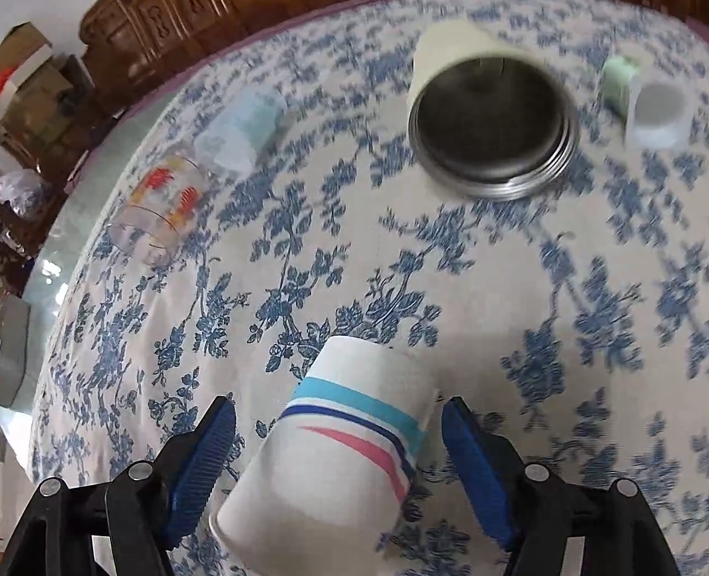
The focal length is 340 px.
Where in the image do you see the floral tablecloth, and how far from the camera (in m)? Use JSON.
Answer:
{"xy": [617, 386], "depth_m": 0.118}

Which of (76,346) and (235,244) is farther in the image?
(76,346)

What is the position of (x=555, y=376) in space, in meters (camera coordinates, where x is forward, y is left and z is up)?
(0.133, -0.093, -0.038)

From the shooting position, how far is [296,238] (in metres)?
0.22

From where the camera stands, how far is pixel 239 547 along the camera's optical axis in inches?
3.01

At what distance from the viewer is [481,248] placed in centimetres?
17.5

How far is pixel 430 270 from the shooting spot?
0.588 feet

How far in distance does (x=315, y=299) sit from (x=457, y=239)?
88mm

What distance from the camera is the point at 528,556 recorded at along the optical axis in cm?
4.4

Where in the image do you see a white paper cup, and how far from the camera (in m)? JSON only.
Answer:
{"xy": [341, 463], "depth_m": 0.090}

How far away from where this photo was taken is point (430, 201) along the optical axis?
20.0cm

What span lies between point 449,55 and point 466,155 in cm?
7.1

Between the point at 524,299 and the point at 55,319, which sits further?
the point at 55,319

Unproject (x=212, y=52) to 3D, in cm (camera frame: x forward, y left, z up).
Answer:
(107.6, 56.3, 99.0)

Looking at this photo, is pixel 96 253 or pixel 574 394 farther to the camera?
pixel 96 253

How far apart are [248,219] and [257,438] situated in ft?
0.54

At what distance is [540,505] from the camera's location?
5.7 centimetres

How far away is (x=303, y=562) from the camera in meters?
0.07

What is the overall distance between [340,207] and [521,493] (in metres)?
0.20
